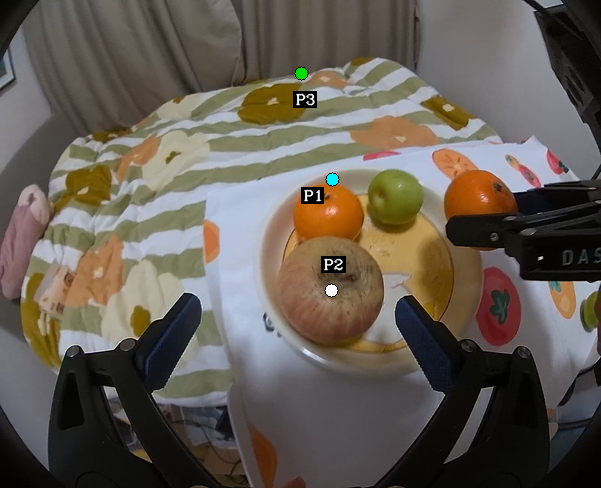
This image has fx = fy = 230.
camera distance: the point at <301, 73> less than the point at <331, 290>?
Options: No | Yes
No
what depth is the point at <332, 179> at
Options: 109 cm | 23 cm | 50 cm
23 cm
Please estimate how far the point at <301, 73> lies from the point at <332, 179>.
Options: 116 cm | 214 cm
116 cm
